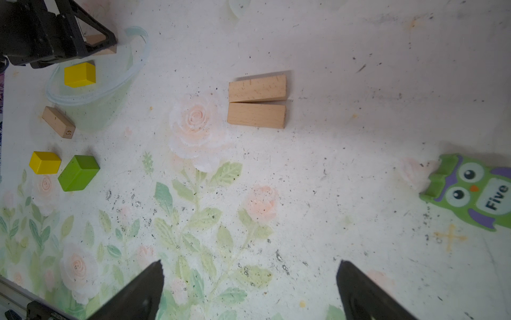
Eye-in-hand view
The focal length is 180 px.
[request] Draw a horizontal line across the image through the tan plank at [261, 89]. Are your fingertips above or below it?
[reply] below
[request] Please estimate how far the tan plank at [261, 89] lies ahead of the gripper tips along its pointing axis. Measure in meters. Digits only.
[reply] 0.178
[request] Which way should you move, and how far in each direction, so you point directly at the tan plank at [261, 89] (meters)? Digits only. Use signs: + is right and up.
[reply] (0.016, 0.070)
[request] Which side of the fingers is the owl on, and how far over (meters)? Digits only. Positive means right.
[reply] 0.196
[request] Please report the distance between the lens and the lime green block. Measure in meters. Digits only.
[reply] 0.303
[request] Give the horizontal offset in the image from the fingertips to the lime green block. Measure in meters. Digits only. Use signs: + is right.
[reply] -0.286
